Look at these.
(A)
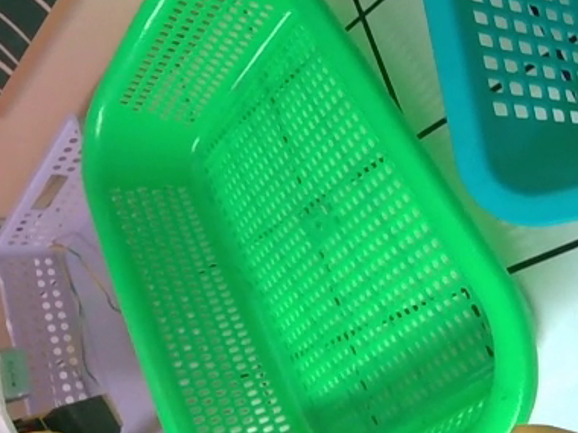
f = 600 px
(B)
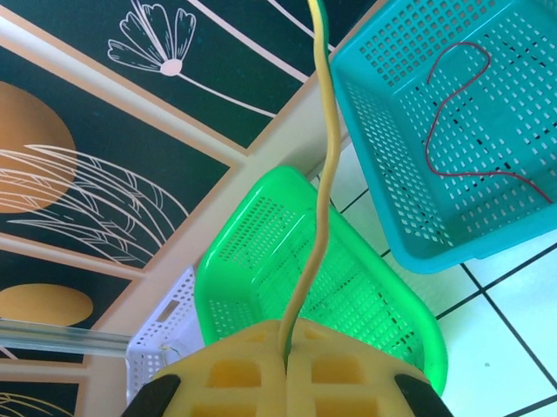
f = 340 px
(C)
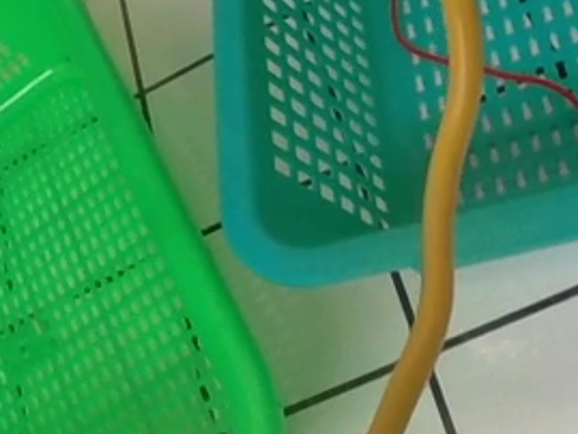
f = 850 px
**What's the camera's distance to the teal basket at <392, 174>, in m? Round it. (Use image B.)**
It's about 0.38 m away.

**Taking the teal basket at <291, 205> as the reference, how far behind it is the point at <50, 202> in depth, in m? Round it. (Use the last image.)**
I'd say 0.17 m.

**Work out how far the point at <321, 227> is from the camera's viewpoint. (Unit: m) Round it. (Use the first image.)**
It's roughly 0.44 m from the lens.

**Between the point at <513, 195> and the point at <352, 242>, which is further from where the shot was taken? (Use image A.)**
Probably the point at <352, 242>.

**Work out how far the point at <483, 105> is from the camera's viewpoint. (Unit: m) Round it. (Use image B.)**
It's 0.41 m away.

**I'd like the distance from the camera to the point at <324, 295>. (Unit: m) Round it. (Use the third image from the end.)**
Approximately 0.43 m.

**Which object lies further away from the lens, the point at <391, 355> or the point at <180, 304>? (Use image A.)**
The point at <180, 304> is deeper.

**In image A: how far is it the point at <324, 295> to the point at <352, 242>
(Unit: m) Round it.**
Roughly 0.05 m in a straight line.

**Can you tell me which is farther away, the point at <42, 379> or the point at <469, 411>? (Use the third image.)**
Looks like the point at <42, 379>.

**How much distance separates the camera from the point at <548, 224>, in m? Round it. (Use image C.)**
It's roughly 0.23 m from the lens.

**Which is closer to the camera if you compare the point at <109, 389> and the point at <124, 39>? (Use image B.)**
The point at <124, 39> is closer to the camera.

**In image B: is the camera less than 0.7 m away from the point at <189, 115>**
Yes

